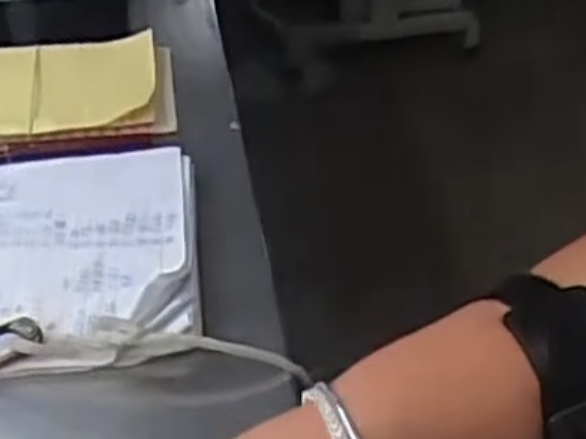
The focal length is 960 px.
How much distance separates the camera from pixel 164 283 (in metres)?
0.498

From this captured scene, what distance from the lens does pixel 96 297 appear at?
20.13 inches

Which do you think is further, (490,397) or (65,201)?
(65,201)

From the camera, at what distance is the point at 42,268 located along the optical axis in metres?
0.528

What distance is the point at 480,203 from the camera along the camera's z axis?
5.795 feet

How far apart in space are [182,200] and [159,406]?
12.1cm

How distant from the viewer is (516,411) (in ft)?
1.109

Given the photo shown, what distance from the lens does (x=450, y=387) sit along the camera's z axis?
1.123 ft

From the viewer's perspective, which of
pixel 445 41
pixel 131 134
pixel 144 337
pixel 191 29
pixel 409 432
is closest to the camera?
pixel 409 432

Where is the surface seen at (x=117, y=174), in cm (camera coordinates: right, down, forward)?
(-10.4, -2.7, 57.3)

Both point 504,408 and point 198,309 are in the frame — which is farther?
point 198,309

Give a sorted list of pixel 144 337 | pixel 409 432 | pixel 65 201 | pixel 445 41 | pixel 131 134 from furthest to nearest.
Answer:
pixel 445 41, pixel 131 134, pixel 65 201, pixel 144 337, pixel 409 432

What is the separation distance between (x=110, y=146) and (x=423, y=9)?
4.391ft

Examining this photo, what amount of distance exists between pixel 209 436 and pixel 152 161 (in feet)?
0.579

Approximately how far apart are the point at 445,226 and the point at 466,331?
1.369 metres

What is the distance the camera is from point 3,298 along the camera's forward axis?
51.5cm

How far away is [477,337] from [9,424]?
24.8 centimetres

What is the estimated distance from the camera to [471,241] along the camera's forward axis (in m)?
1.730

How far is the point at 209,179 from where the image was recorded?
1.900ft

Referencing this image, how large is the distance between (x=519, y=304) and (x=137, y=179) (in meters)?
0.281

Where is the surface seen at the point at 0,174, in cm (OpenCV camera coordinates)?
(-17.3, -2.7, 57.6)

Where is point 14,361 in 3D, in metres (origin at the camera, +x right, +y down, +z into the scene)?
(-0.137, 0.070, 0.479)

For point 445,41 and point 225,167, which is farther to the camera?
point 445,41
